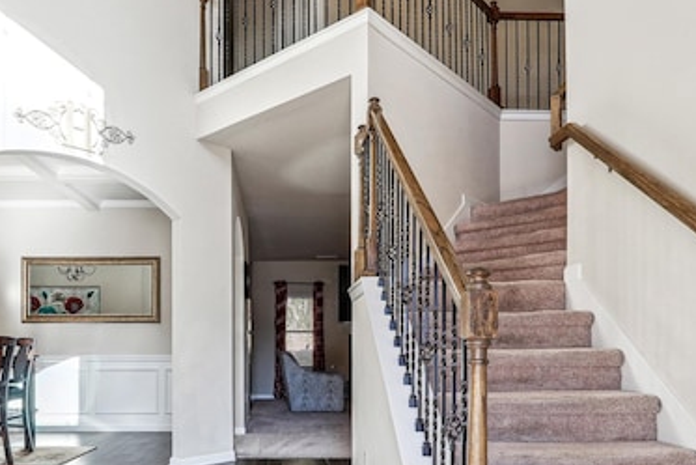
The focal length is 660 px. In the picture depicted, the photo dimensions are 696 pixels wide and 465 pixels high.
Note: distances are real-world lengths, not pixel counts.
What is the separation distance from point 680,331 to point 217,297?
3.60 metres

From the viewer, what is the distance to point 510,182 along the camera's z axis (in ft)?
18.5

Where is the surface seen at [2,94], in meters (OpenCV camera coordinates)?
(-2.36, -0.93, 4.47)

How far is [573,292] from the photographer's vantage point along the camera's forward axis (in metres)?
3.58

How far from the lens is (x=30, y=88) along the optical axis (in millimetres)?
4587

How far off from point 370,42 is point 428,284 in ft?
7.28

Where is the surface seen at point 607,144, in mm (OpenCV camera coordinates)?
(1272, -422, 3342)

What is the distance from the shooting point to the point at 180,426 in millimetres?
5056

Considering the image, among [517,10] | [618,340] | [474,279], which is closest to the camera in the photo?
[474,279]

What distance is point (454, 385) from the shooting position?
204 centimetres

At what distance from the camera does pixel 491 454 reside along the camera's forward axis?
2.41 meters

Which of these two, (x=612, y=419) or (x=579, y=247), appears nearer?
(x=612, y=419)

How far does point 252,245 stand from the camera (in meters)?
9.57

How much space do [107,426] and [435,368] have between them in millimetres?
5872

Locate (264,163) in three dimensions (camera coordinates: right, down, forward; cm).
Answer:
(-76, -61, 593)

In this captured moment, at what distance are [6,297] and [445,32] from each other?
5569 mm

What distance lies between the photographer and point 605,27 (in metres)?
3.43

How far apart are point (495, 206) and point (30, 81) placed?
3.40 metres

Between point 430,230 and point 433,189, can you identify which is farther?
point 433,189

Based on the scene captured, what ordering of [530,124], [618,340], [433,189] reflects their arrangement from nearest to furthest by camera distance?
[618,340]
[433,189]
[530,124]

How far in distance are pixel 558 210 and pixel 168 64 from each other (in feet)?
10.3

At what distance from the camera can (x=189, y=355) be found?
5141mm

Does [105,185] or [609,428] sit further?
[105,185]
